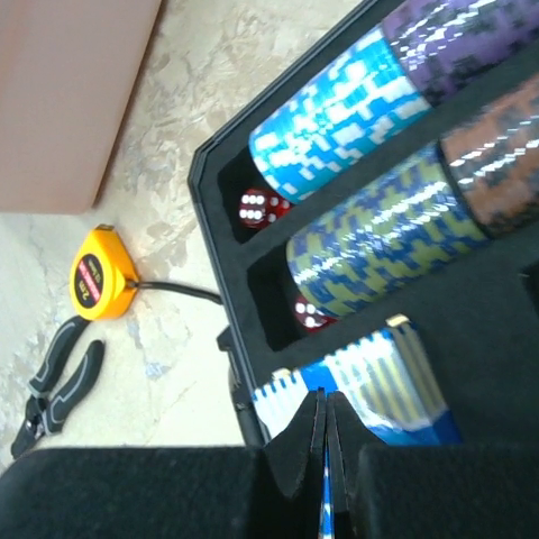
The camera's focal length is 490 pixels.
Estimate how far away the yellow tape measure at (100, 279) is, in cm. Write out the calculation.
Physical size ~ 6.0 cm
Opposite edges: (83, 244), (119, 316)
Size in the image = sqrt((119 - 83)**2 + (316 - 244)**2) = 80 px
Distance from the camera = focal length * physical size / size in the image = 490 * 6.0 / 80 = 36.8 cm
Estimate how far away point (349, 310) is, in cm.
18.3
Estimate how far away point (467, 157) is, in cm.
14.5
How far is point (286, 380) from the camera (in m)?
0.181
